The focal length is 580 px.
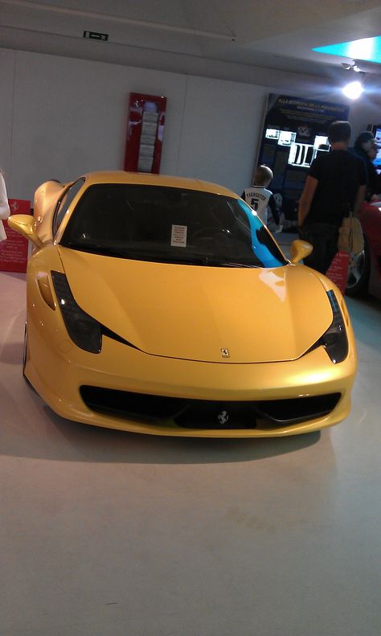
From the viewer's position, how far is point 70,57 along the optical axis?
786 cm

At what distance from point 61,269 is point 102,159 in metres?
6.08

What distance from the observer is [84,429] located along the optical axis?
2.63m

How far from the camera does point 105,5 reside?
7.27 meters

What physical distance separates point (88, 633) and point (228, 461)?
108cm

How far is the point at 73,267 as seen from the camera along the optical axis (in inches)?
110

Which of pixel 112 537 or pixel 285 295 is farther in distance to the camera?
pixel 285 295

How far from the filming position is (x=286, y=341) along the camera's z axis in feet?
8.54

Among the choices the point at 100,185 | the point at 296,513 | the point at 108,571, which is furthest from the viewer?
the point at 100,185

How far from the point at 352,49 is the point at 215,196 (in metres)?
3.95

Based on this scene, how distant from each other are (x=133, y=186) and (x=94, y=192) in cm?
24

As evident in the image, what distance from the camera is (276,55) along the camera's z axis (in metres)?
7.97

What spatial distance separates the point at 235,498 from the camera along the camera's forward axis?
2.29 m

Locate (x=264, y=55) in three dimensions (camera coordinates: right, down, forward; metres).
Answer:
(1.01, -3.61, 7.97)

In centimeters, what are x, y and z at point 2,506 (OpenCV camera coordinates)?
(-66, 67, 205)

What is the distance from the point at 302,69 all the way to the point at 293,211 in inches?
82.0

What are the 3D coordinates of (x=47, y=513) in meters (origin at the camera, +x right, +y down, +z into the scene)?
(-0.50, 0.69, 2.04)

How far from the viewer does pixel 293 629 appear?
168 cm

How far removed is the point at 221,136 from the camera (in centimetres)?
873

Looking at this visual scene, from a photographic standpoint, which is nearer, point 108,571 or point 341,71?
point 108,571

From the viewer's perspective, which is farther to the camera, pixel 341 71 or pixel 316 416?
pixel 341 71

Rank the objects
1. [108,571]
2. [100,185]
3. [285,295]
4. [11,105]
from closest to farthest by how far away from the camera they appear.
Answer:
1. [108,571]
2. [285,295]
3. [100,185]
4. [11,105]

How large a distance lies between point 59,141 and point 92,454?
6.67m
